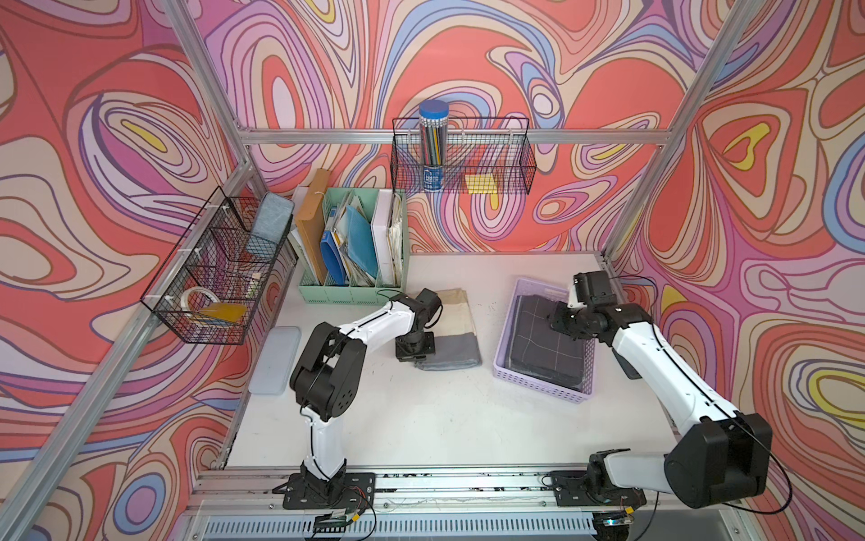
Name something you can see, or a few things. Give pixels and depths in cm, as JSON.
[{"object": "brown envelope folder", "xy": [311, 219], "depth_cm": 83.8}, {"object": "white binder in organizer", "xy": [383, 210], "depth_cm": 97.6}, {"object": "yellow sticky notes", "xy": [487, 182], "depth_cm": 93.0}, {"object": "blue folder in organizer", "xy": [333, 258], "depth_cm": 99.7}]
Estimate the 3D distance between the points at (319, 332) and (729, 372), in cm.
88.9
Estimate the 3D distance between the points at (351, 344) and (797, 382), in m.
0.815
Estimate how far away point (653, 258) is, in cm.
101.3
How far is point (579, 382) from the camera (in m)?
0.880
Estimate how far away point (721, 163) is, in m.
0.768
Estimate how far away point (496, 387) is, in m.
0.910
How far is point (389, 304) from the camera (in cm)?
67.4
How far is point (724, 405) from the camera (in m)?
0.436
